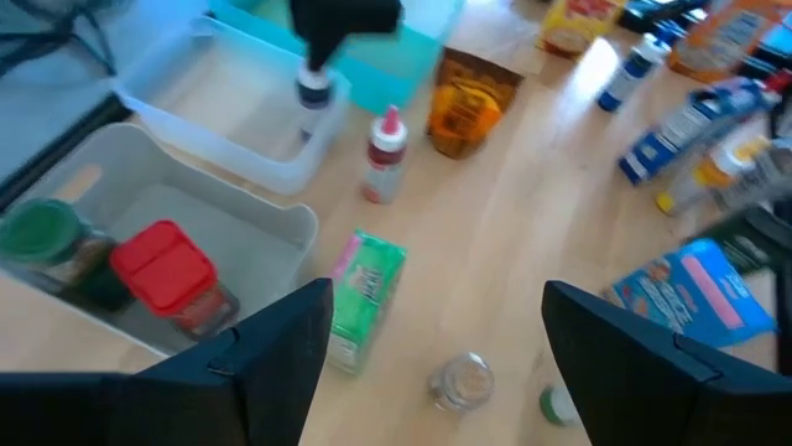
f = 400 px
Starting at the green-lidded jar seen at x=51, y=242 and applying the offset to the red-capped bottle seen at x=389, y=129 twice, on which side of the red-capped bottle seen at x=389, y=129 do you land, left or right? right
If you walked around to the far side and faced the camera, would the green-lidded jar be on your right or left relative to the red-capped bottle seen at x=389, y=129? right
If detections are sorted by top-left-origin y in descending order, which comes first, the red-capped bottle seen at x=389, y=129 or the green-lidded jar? the green-lidded jar
